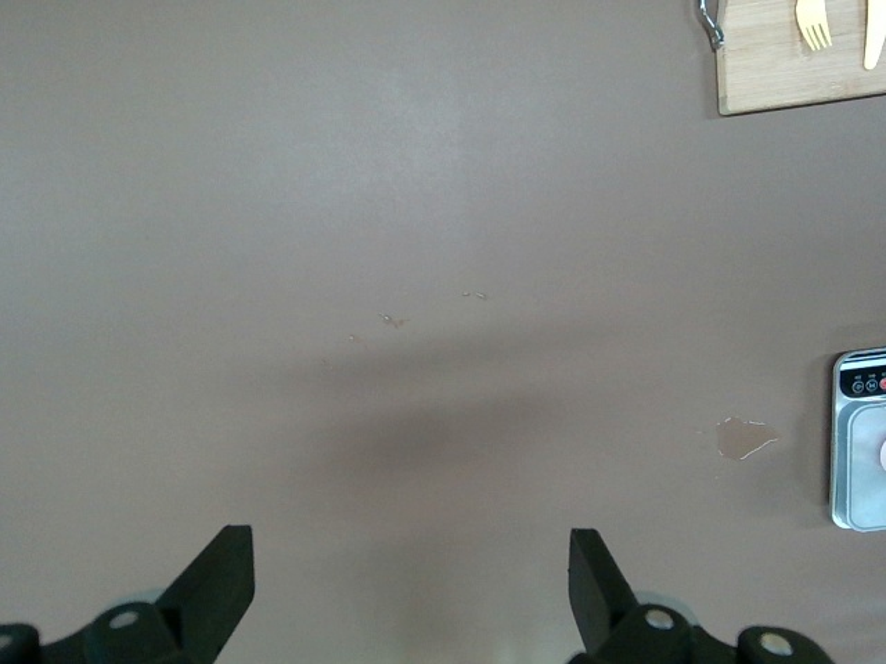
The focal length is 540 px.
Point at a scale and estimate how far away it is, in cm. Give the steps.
Location: (860, 370)
Edge pixels: (858, 350), (858, 530)
Apparent size = 530 − 350 = 180 px
True size ≈ 19.7 cm
Distance = focal length × true size ÷ apparent size = 540 × 19.7 ÷ 180 = 59.1 cm
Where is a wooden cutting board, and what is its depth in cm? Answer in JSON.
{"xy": [767, 68], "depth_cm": 49.9}
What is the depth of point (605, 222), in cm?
53.2
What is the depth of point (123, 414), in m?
0.553
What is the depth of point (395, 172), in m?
0.516
